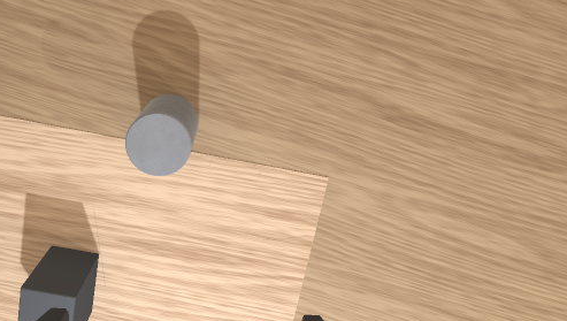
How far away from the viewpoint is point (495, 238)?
1.700 ft

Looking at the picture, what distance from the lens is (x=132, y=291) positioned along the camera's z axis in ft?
1.67

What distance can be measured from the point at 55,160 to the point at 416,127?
318 mm

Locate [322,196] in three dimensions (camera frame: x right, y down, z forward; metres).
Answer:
(0.033, 0.031, 0.493)

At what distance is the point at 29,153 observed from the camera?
0.46m

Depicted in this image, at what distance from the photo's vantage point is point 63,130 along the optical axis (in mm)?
457

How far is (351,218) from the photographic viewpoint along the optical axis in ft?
1.65

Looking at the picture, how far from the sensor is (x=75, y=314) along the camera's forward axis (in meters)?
0.44

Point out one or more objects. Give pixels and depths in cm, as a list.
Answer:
- cylinder (162, 136): 39.3 cm
- box (60, 289): 43.0 cm

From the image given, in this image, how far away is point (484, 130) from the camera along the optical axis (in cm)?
48.5

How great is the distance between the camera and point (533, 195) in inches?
19.97

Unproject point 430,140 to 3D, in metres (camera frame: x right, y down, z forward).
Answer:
(0.125, -0.018, 0.485)
